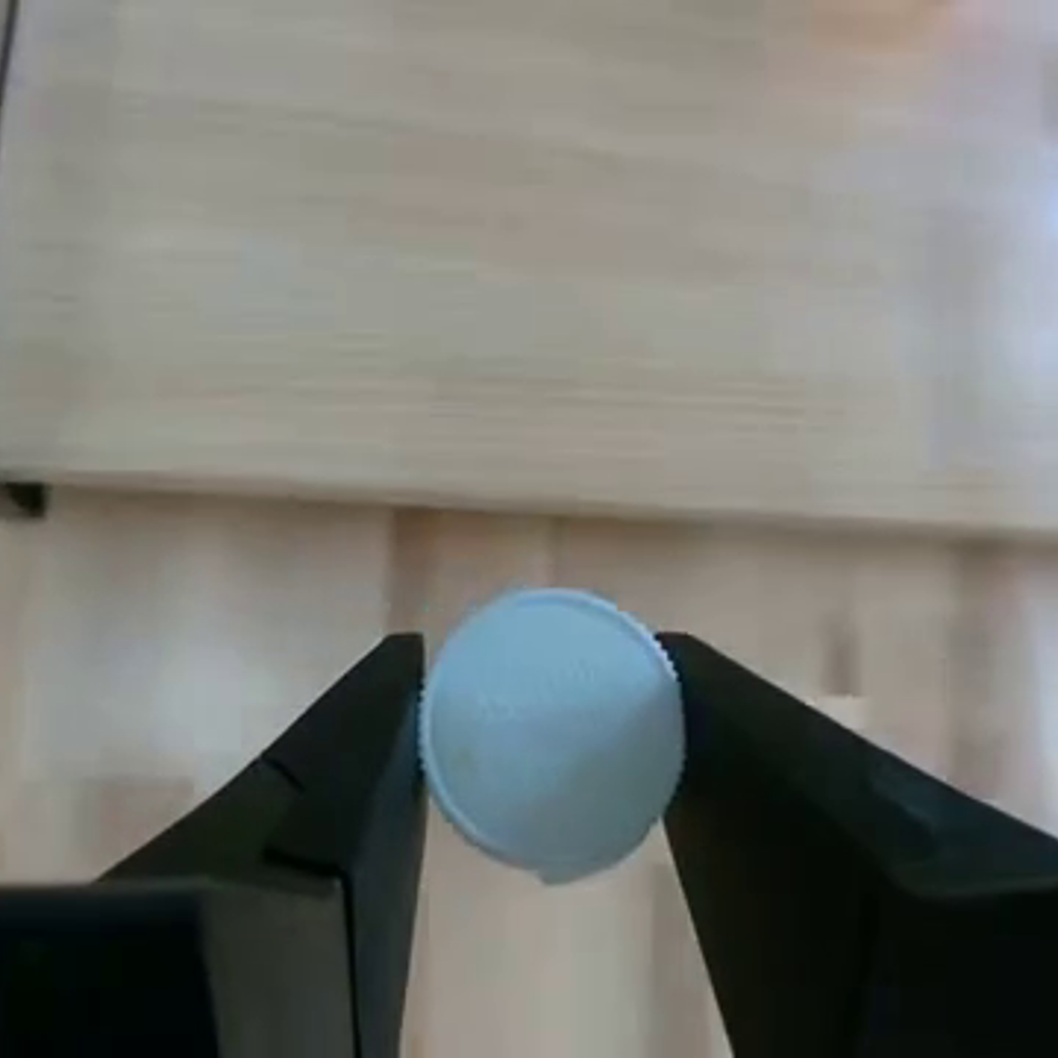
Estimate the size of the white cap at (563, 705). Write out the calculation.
True span ~ 2.6 cm
Endpoints: (489, 854), (613, 606)
Apparent span = sqrt((613 - 489)**2 + (854 - 606)**2) = 277 px
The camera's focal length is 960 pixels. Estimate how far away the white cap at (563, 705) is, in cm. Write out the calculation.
Depth = focal length * true span / apparent span = 960 * 2.6 / 277 = 9.0 cm
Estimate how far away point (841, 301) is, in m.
0.24
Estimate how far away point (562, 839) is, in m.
0.09
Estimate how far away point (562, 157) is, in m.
0.23
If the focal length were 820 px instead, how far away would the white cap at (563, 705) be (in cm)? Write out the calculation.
Depth = focal length * true span / apparent span = 820 * 2.6 / 277 = 7.7 cm
